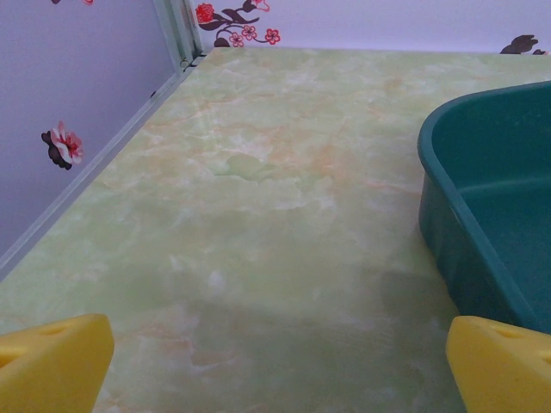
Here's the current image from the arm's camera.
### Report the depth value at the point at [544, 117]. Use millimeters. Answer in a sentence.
The camera is separated from the point at [544, 117] by 183 millimeters.

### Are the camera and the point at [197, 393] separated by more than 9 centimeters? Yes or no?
yes

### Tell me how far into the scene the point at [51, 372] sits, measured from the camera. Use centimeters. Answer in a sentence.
In camera coordinates, the point at [51, 372] has a depth of 7.1 centimeters.

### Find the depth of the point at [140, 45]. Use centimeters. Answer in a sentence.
Relative to the camera, the point at [140, 45] sits at a depth of 39.7 centimeters.

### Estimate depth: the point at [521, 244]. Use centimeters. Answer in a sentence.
The point at [521, 244] lies at roughly 18.4 centimeters from the camera.

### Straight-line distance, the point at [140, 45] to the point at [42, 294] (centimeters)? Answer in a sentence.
The vector from the point at [140, 45] to the point at [42, 294] has a length of 31.6 centimeters.

